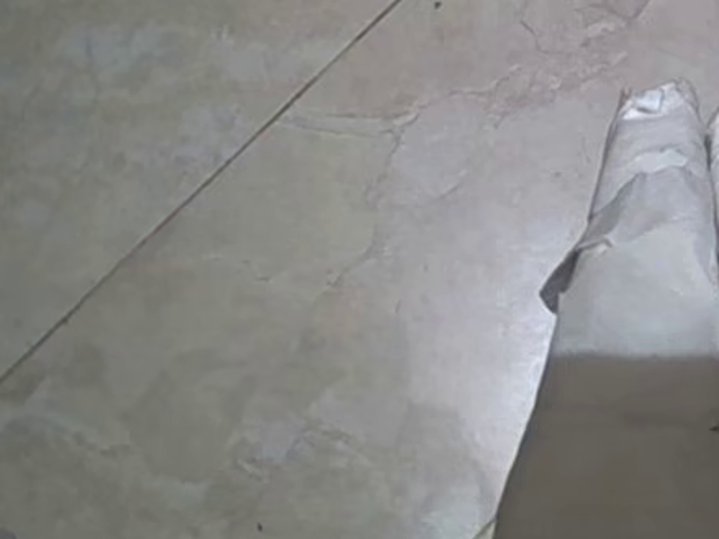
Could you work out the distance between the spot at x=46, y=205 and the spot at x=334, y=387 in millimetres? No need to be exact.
266
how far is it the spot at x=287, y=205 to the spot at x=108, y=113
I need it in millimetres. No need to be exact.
163
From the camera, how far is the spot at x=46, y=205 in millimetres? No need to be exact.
877
